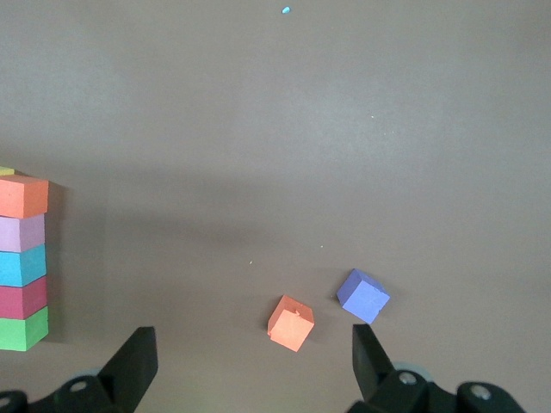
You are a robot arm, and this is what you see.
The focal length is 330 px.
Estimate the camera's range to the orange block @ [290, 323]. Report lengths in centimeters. roughly 56.3 centimeters
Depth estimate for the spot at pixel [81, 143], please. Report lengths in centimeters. roughly 57.2 centimeters
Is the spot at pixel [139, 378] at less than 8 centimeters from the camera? no
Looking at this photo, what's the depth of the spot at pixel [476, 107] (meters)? roughly 0.550 meters
